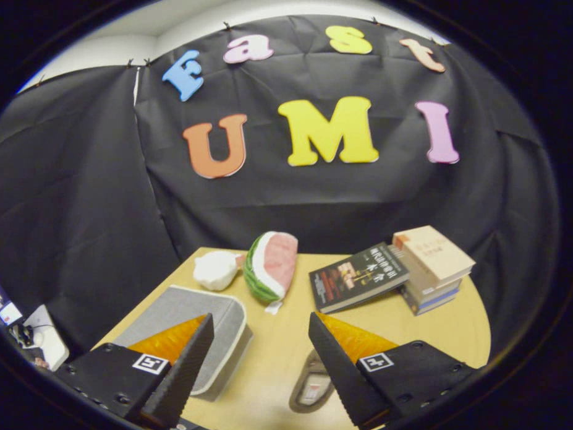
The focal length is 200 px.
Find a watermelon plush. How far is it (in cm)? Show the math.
Pixel: (270, 262)
Endpoints: (245, 260), (293, 272)
Apparent span = sqrt((293 - 245)^2 + (272 - 260)^2) = 49 px
Physical span ≈ 14.1 cm
Distance = focal length * physical span / apparent span = 200 * 14.1 / 49 = 57.6 cm
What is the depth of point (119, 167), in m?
0.796
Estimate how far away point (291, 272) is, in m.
0.564
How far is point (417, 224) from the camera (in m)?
0.663
